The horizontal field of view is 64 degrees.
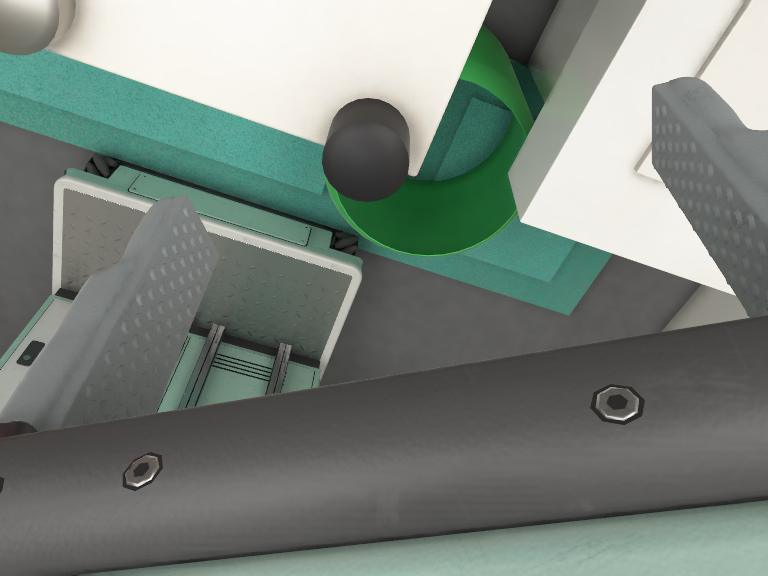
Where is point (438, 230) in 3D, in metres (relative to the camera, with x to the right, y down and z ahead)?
(0.094, -0.100, 1.066)

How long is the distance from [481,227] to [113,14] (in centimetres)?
82.0

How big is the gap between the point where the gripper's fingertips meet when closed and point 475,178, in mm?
1036

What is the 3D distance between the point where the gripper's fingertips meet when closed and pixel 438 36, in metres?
0.123

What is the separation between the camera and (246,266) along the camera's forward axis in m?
1.178

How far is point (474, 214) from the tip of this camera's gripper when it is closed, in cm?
93.2

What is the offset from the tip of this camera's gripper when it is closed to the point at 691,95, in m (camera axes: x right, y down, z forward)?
(0.055, -0.012, -0.026)

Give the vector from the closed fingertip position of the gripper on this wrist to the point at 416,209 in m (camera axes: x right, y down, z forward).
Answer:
(0.053, -0.117, 0.975)

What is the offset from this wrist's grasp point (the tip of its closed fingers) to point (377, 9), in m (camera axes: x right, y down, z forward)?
(-0.009, -0.083, 0.091)

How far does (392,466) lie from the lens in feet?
0.196

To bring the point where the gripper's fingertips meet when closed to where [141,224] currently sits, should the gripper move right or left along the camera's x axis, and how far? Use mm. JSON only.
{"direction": "left", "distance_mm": 65}

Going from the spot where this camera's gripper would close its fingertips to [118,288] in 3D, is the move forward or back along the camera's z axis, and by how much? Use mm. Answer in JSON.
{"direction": "back", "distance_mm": 25}

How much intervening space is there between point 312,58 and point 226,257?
37.50 inches

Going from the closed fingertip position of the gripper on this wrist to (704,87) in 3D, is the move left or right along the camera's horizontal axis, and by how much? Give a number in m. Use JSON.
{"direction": "right", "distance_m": 0.059}

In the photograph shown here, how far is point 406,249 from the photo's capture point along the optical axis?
1.015m

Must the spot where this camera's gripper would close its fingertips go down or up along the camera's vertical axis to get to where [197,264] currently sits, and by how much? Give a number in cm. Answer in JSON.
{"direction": "down", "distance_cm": 2.1}

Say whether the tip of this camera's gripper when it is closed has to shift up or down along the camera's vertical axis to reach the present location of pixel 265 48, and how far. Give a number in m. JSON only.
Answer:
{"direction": "up", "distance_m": 0.072}

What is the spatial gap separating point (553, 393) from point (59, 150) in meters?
1.374

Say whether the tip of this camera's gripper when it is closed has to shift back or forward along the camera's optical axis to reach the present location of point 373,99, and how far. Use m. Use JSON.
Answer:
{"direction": "forward", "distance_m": 0.112}

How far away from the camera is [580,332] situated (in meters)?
1.456
